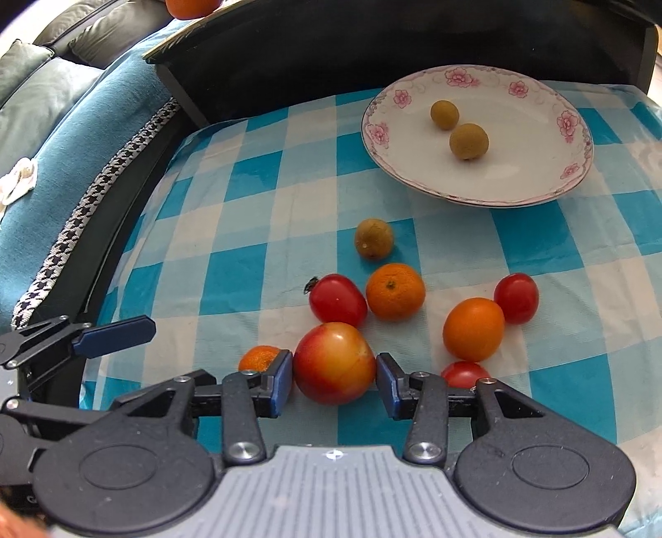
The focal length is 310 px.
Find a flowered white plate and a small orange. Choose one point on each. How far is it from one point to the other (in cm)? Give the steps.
Flowered white plate: at (538, 155), depth ≈ 18.3 cm
Small orange: at (394, 290), depth ≈ 16.5 cm
Difference in the image plane ≈ 16.2 cm
Depth difference = 18.3 - 16.5 = 1.8 cm
Straight-line distance = sqrt(difference in the image plane^2 + depth difference^2) = sqrt(16.2^2 + 1.8^2) = 16.3 cm
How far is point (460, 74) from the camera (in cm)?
22.4
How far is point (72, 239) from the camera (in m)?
0.266
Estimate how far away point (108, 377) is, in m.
0.227
